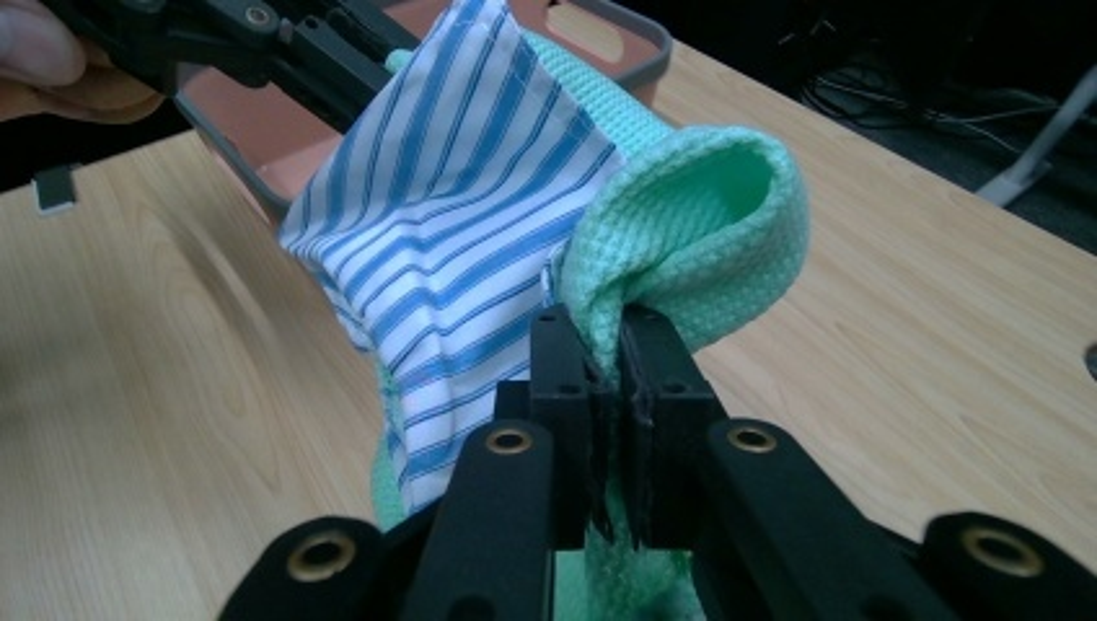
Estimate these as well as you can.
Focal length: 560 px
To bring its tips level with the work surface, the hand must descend 0.164 m.
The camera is 0.257 m above the work surface.
